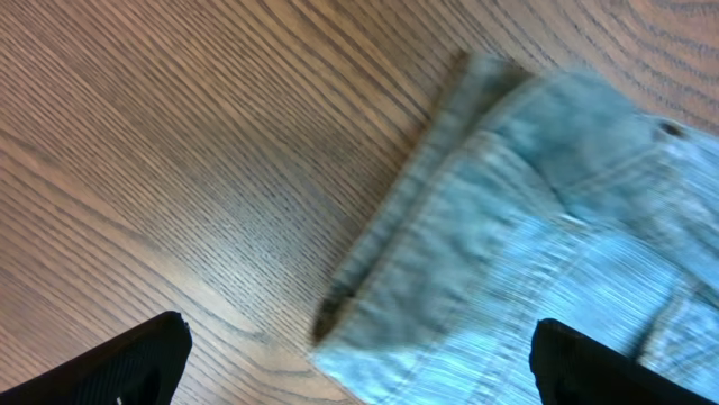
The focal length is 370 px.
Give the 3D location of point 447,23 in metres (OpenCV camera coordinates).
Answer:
(0.040, -0.084, 0.168)

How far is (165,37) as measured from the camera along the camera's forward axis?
17.7 centimetres

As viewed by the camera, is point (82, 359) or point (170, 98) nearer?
point (82, 359)

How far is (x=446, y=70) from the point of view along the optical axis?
0.17m

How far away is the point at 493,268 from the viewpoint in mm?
198

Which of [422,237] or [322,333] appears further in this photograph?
[322,333]

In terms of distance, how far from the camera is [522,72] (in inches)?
6.74

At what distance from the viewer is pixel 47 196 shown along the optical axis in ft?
0.67

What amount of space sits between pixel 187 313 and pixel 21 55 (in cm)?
16.0

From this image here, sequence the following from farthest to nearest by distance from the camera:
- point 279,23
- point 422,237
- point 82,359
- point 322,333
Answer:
point 322,333 > point 422,237 > point 279,23 > point 82,359

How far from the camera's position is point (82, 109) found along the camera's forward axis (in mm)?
189

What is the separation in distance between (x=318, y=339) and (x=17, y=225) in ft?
0.62

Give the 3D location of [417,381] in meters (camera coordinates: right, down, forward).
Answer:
(0.034, 0.108, 0.221)

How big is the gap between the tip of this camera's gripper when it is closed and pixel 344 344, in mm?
133

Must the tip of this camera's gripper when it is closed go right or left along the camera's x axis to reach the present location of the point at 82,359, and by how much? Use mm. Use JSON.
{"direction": "left", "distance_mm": 50}

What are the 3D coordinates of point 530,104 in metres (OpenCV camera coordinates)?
(0.082, -0.048, 0.175)

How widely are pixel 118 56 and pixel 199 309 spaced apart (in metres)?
0.14

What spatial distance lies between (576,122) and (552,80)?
0.078 feet

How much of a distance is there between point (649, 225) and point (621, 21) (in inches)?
3.98

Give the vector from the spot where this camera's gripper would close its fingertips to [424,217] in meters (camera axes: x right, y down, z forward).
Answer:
(0.034, -0.026, 0.098)

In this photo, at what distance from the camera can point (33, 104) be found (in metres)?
0.19

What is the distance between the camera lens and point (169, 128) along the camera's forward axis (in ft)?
0.62

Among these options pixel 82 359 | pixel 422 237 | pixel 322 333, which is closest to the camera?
pixel 82 359

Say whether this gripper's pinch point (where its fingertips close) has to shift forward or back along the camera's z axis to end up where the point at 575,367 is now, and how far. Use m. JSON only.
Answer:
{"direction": "back", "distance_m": 0.018}

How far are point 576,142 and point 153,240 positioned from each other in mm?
232

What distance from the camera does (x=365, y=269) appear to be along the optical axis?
0.668 ft
